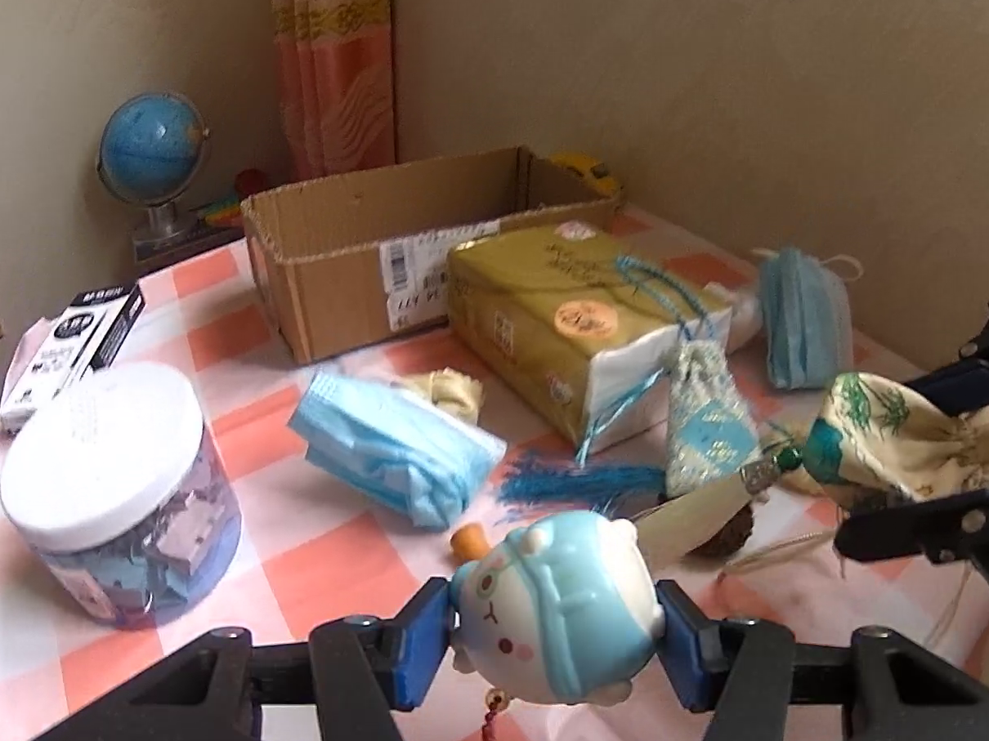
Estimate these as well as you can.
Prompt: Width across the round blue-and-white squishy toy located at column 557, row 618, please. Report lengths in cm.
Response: Around 4.6 cm

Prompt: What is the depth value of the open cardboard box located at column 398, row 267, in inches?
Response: Around 12.9 in

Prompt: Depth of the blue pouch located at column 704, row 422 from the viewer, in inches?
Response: Around 10.1 in

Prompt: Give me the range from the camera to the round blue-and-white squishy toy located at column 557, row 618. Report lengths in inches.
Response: Around 4.9 in

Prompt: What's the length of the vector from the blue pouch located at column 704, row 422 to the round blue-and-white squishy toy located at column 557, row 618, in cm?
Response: Around 15.6 cm

